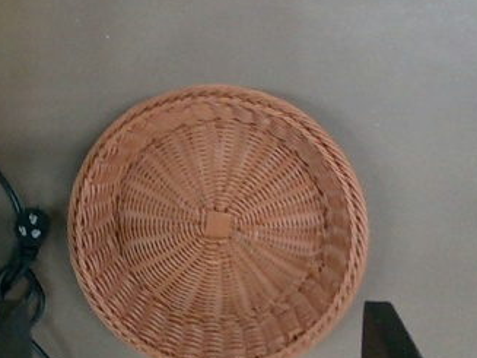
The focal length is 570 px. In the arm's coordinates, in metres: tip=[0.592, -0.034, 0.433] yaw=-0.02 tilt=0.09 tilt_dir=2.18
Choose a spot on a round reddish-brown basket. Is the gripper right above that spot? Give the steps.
Round reddish-brown basket: at (218, 225)
Going straight down, the gripper lands at: (249, 139)
Error right in the image ≈ -0.034 m
Error up in the image ≈ -0.090 m
Image right, in the arm's axes = (cos(yaw), sin(yaw)) = (cos(-0.02), sin(-0.02)) = (1.000, -0.020)
Image up, in the arm's axes = (-sin(yaw), cos(yaw)) = (0.020, 1.000)
Move = error right × image right + error up × image up = -0.034 × (1.000, -0.020) + (-0.090) × (0.020, 1.000) = (-0.036, -0.089) m
Goal = tip + move = (0.592, -0.034) + (-0.036, -0.089) = (0.556, -0.123) m
Length of the move = √((-0.036)² + (-0.089)²) = 0.096 m
Lined up (within 0.02 m)? 0.096 ≥ 0.02, so no
